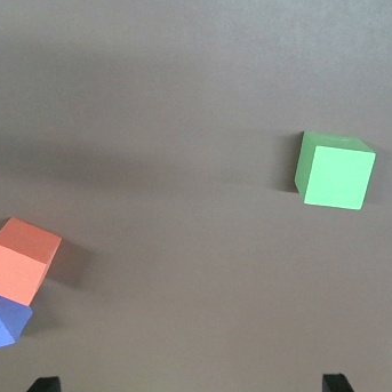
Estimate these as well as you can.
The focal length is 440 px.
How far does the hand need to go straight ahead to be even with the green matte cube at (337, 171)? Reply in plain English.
Roughly 28.1cm ahead of the tips.
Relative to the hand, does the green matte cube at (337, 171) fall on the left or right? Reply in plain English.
Confirmed: right.
